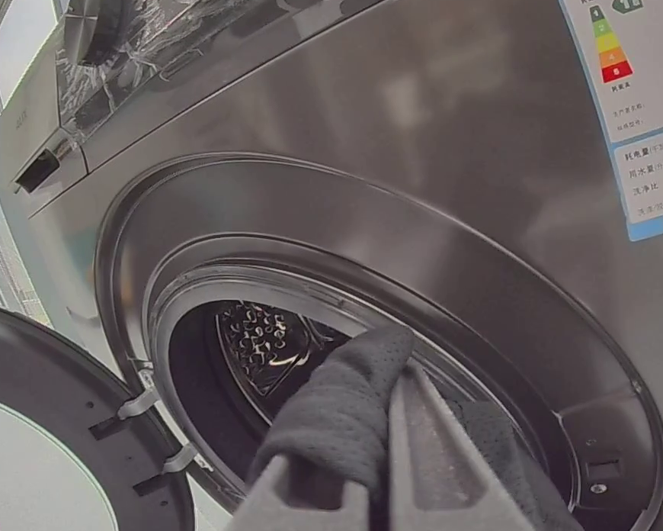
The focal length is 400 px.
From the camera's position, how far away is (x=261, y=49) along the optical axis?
0.15m

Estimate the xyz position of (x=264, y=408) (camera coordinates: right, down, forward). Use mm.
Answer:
(-75, 163, 457)

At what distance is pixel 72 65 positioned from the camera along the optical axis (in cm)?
22.3

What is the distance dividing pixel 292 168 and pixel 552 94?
117 millimetres

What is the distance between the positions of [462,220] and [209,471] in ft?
1.40

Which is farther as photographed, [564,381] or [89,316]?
[89,316]

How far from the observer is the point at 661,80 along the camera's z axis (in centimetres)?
8.9

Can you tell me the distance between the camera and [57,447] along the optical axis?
0.35 metres

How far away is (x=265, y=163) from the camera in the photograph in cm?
18.9

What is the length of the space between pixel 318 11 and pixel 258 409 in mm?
419

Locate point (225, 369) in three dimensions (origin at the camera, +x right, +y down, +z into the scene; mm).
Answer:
(-111, 112, 427)

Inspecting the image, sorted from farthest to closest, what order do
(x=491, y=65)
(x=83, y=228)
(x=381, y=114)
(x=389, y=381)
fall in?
1. (x=83, y=228)
2. (x=381, y=114)
3. (x=491, y=65)
4. (x=389, y=381)

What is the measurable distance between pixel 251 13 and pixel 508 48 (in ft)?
0.35

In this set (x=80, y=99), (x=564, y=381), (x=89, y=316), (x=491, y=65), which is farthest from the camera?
(x=89, y=316)

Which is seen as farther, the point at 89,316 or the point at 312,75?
the point at 89,316

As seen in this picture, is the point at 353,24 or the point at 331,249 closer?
the point at 353,24

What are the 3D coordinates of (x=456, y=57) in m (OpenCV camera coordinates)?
(0.043, -0.069, 0.117)

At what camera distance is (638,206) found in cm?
11.3

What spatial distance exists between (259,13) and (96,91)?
0.13 meters

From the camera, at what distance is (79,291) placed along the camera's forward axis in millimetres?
369

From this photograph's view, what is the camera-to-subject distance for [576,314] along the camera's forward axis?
0.15 m

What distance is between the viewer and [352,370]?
0.09 m

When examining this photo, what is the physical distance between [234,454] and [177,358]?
12.8 cm
